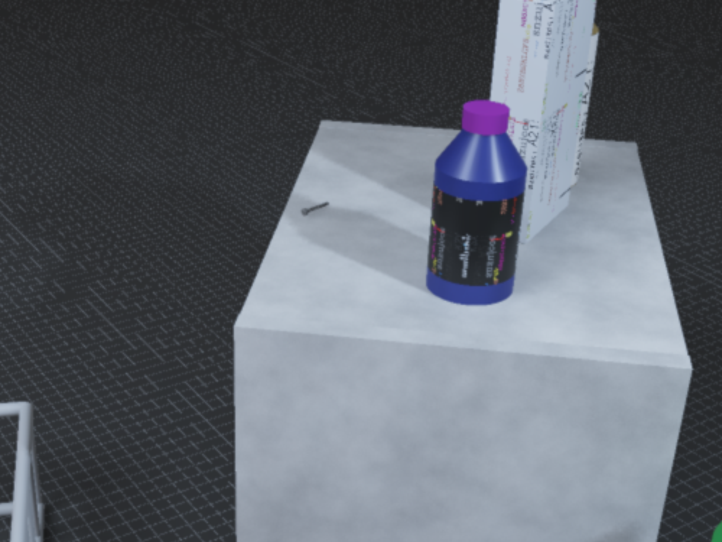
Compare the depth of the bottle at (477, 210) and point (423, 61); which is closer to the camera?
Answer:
the bottle at (477, 210)
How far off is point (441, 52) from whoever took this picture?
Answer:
Approximately 243.8 centimetres.
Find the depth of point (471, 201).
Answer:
Close to 77.8 centimetres.
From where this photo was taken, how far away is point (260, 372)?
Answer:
The camera is 78.4 centimetres from point (260, 372).
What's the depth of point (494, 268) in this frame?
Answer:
80.2 centimetres, roughly.
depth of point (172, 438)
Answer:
I'd say 118.8 centimetres.
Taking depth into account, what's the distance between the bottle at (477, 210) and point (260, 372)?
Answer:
Just about 17.6 centimetres.
